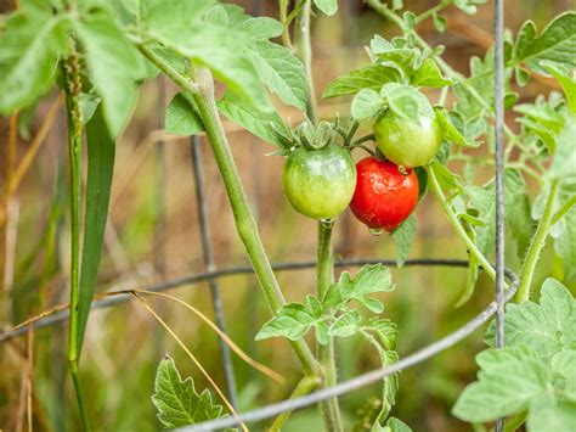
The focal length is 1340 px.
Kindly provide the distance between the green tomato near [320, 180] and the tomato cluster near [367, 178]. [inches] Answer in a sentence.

The green tomato near [320, 180] and the tomato cluster near [367, 178] sit about 1.3 inches from each other.

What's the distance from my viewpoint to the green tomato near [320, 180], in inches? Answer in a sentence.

In camera coordinates, the green tomato near [320, 180] has a depth of 20.7 inches.

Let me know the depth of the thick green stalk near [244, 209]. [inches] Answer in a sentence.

Looking through the camera, the thick green stalk near [244, 209] is about 21.5 inches away.

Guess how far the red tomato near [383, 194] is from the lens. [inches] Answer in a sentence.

Relative to the camera, the red tomato near [383, 194] sits at a depth of 21.6 inches.

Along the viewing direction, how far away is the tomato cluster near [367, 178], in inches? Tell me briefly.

The tomato cluster near [367, 178] sits 21.8 inches from the camera.

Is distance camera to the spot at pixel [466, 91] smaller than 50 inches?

yes

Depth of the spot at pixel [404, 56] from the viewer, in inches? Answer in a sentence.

Along the camera's viewing axis, the spot at pixel [404, 56] is 20.5 inches out.

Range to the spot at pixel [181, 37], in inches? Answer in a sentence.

Looking through the camera, the spot at pixel [181, 37] is about 17.9 inches away.

